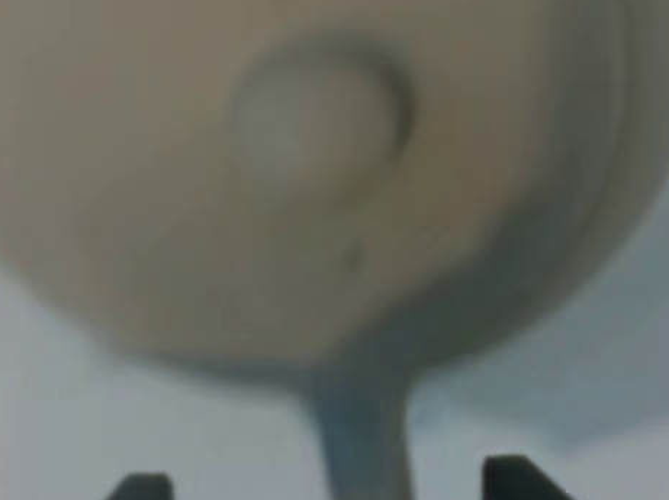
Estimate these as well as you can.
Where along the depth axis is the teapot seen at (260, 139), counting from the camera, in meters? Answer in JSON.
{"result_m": 0.150}
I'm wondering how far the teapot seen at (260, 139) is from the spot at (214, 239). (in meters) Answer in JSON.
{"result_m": 0.019}
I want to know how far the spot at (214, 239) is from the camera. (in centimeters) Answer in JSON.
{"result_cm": 15.4}
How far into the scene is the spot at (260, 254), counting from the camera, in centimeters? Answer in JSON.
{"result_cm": 15.6}
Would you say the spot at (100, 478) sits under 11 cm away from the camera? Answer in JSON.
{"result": false}
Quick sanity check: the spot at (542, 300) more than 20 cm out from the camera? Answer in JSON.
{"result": false}
